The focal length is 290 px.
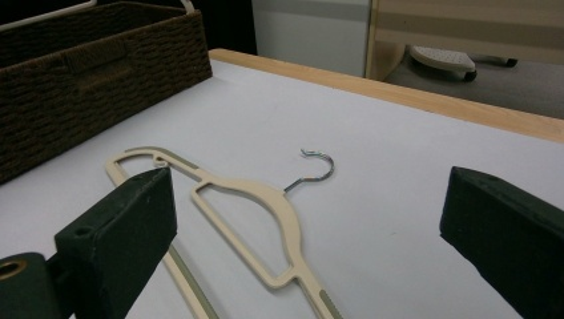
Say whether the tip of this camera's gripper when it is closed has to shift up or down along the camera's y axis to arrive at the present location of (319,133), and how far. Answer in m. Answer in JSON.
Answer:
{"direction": "up", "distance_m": 0.041}

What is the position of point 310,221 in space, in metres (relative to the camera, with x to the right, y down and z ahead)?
(0.028, 0.060, 0.280)

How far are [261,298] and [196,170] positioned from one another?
177 millimetres

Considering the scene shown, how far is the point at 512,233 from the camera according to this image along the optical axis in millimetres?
69

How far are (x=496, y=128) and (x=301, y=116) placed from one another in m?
0.252

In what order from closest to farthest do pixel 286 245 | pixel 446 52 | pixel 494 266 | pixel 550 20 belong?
pixel 494 266
pixel 286 245
pixel 550 20
pixel 446 52

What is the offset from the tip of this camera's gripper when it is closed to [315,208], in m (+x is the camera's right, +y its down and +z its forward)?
(0.026, 0.043, 0.180)

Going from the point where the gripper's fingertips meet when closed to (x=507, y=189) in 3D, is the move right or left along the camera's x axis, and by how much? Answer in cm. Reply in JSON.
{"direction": "right", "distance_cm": 5.0}

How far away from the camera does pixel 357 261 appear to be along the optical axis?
0.244 meters

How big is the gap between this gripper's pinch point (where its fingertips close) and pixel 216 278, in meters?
0.174

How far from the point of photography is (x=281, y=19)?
5.320ft

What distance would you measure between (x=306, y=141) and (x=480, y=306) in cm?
24.2

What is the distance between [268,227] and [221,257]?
0.165ft

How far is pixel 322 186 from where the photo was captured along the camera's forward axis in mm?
314

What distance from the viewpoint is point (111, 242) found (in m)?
0.061

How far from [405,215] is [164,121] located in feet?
1.197

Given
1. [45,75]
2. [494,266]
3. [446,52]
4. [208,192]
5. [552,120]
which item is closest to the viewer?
[494,266]

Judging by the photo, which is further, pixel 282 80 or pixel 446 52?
pixel 446 52

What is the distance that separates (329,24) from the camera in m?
1.479

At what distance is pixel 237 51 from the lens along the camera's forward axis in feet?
5.524

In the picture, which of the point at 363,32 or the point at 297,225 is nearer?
the point at 297,225

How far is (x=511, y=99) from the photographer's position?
4.831 ft

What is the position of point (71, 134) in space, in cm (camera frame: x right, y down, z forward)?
(-29.4, -3.4, 40.2)

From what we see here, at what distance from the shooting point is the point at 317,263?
0.246m

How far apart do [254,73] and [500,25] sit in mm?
1109

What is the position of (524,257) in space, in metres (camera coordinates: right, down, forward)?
(0.057, 0.023, 0.067)
